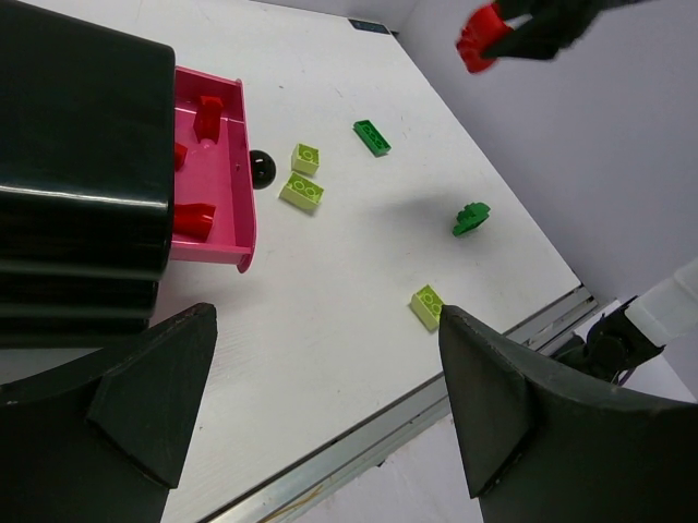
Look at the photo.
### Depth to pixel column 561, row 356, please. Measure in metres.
~0.585 m

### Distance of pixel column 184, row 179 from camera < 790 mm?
yes

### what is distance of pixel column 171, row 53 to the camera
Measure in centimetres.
~31.5 cm

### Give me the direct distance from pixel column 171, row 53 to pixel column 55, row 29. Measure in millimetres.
~72 mm

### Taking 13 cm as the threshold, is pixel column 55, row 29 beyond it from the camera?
yes

